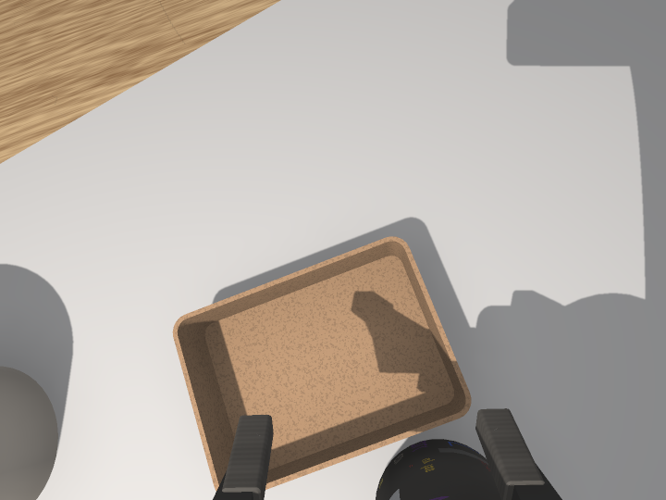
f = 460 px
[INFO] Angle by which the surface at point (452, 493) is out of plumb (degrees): 0
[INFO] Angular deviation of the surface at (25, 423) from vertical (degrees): 1
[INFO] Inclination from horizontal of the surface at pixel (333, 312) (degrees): 0
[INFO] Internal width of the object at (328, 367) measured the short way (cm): 8.4
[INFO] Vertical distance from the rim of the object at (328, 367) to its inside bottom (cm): 3.6
